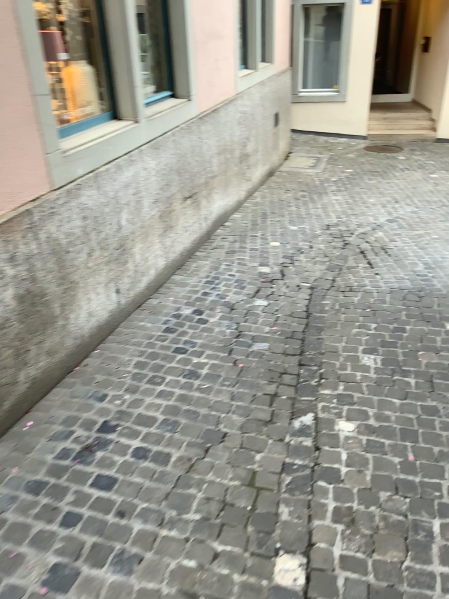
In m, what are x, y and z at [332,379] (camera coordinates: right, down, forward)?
(0.59, 0.47, 2.70)

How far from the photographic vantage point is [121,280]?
3242mm

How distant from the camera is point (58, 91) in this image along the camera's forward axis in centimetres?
309

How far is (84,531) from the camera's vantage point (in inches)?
70.0

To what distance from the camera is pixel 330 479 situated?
2.03m

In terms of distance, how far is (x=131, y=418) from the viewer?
2371 millimetres

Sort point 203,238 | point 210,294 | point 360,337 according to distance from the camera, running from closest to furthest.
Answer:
point 360,337
point 210,294
point 203,238

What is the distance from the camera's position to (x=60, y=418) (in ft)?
7.72

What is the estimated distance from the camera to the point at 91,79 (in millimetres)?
3193

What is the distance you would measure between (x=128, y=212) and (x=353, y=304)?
5.60ft

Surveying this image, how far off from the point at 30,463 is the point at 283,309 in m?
1.99

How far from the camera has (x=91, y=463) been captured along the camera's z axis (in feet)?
6.85

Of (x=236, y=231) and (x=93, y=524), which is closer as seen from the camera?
(x=93, y=524)

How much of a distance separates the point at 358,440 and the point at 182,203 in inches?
102

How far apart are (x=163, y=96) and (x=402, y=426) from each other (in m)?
3.26

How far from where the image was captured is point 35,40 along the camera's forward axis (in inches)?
89.1

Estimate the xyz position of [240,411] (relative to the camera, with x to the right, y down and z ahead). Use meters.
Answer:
(0.09, 0.59, 2.44)

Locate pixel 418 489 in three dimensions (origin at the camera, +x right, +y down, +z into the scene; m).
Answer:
(0.77, 0.78, 1.96)

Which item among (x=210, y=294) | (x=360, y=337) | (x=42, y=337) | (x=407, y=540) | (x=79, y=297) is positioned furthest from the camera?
(x=210, y=294)

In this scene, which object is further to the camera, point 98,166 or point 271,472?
point 98,166

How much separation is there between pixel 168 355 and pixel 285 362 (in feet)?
2.25

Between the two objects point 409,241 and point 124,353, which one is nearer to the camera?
point 124,353

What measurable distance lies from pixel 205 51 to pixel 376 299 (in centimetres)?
254
